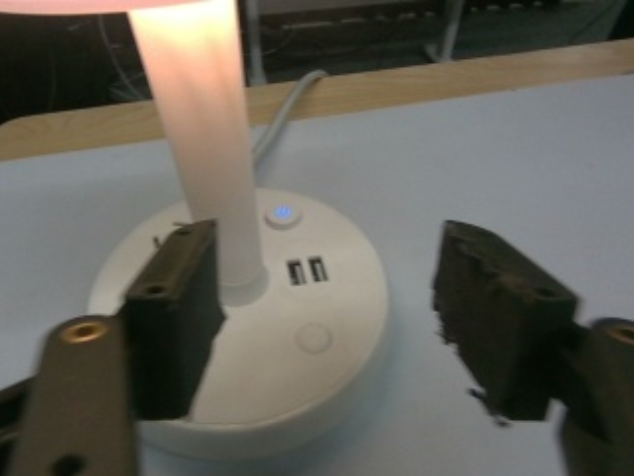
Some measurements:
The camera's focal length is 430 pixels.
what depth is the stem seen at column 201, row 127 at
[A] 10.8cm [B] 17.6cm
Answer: A
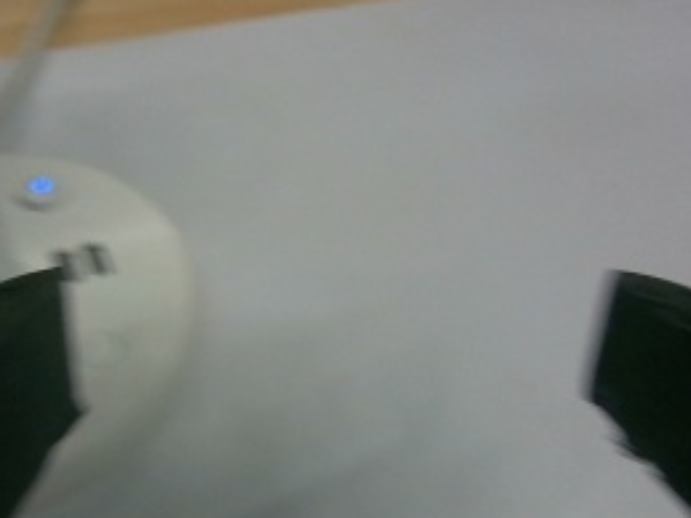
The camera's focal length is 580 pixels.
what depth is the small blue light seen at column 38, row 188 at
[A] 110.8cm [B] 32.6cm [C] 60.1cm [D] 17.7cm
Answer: D
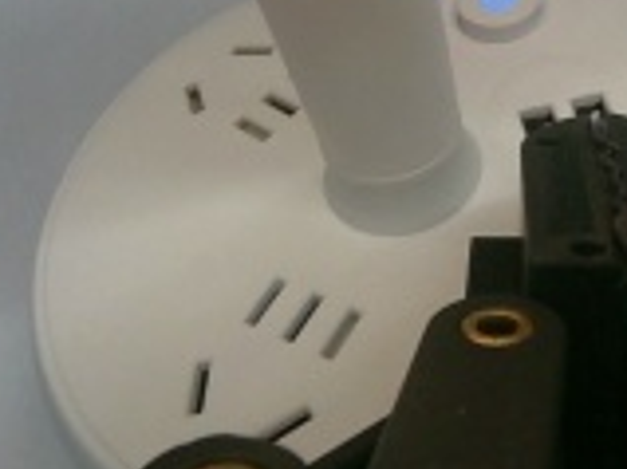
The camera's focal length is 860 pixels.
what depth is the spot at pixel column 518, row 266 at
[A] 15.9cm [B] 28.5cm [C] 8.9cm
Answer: C
